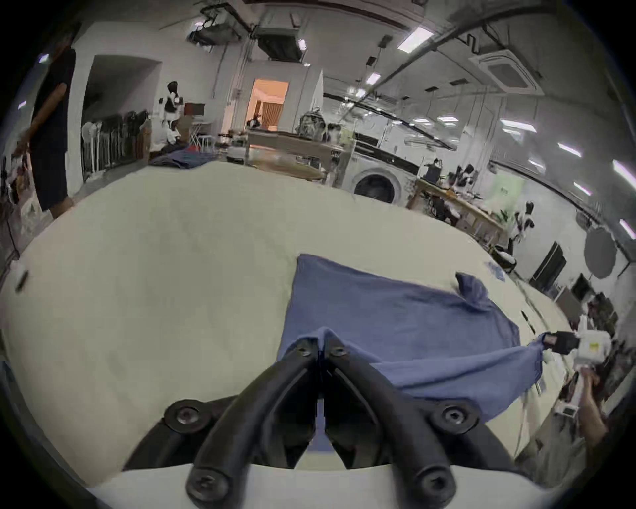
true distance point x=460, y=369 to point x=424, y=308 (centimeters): 15.9
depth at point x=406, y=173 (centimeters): 134.8
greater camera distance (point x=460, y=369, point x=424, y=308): point x=424, y=308
